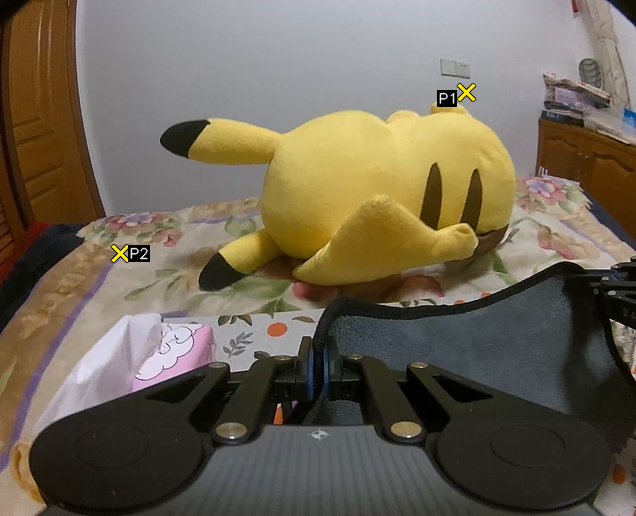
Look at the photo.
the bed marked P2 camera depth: 48.1 centimetres
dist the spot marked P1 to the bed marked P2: 159.6 centimetres
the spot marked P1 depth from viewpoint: 116.4 centimetres
